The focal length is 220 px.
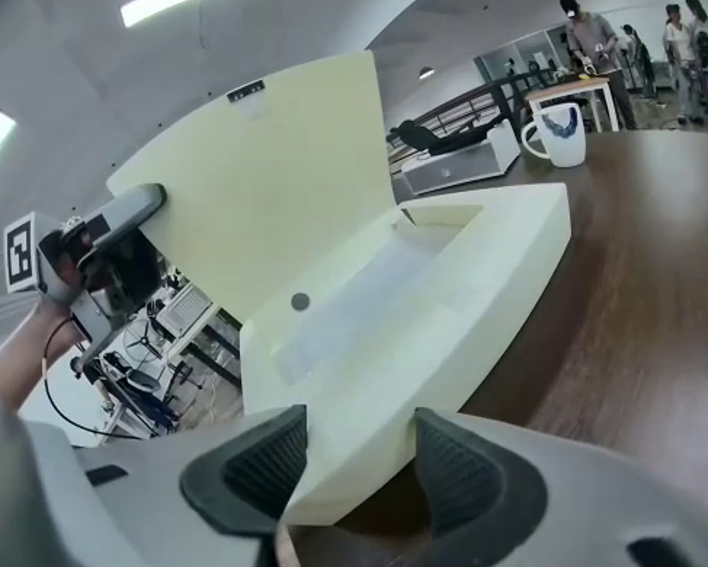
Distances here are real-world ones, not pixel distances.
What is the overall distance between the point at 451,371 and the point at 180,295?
2.114m

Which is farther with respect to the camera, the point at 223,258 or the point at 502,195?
the point at 223,258

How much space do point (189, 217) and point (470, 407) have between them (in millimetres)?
294

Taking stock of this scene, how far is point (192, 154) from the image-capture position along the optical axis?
0.561 ft

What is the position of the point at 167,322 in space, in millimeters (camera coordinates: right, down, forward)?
(-1510, 286, 1449)

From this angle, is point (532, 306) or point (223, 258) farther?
point (223, 258)

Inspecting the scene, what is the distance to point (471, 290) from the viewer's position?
0.116 m

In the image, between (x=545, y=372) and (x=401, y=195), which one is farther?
(x=401, y=195)

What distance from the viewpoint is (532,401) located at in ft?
0.314

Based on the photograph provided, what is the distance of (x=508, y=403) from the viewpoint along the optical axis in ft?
0.343

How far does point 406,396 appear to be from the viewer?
0.095 m

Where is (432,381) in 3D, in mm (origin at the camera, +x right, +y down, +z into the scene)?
(39, 48, 97)

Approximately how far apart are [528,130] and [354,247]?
0.360 metres

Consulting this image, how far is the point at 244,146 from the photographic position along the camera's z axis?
192mm

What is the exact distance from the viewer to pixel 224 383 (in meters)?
2.214

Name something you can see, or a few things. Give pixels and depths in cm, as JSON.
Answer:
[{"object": "lid", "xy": [271, 182], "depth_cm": 22.1}]

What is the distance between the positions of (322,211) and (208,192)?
0.422ft

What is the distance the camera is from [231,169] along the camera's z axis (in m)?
0.195
